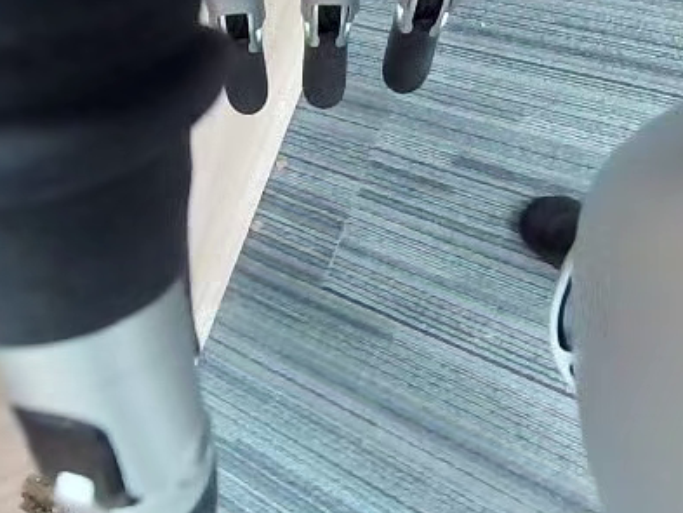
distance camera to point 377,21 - 64.5 cm
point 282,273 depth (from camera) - 66.1 cm
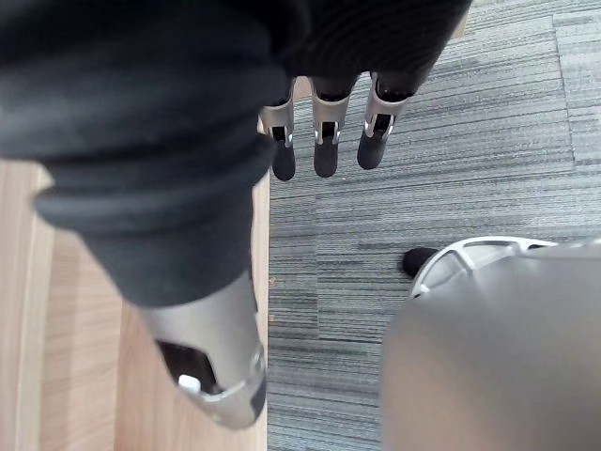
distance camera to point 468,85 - 57.8 cm
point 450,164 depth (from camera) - 57.0 cm
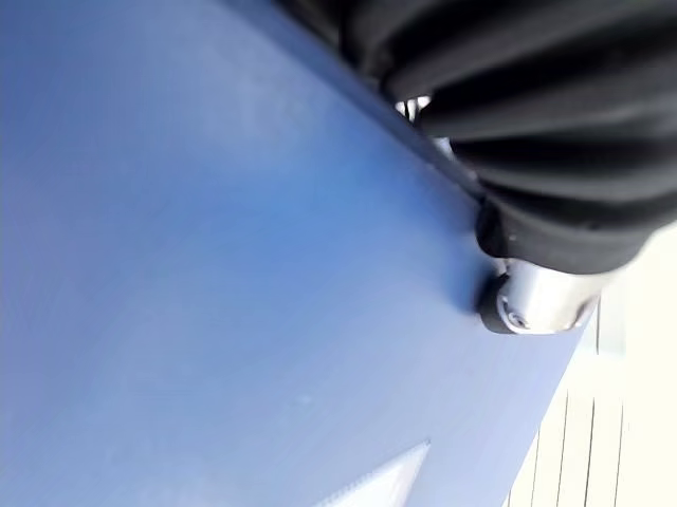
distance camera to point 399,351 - 9.3 cm
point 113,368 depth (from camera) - 5.3 cm
